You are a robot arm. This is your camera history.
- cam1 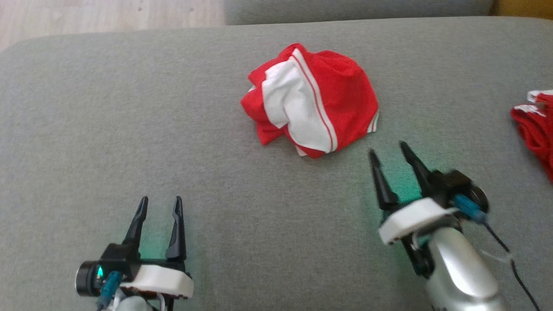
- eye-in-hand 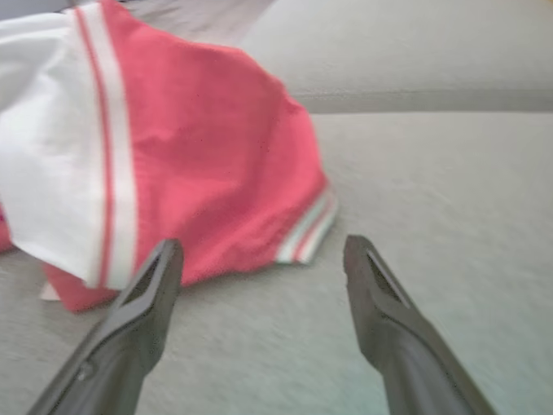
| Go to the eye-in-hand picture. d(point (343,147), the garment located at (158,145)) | 142 millimeters |
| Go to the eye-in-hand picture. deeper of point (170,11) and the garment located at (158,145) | Point (170,11) |
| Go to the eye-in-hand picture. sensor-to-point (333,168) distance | 254 millimeters |
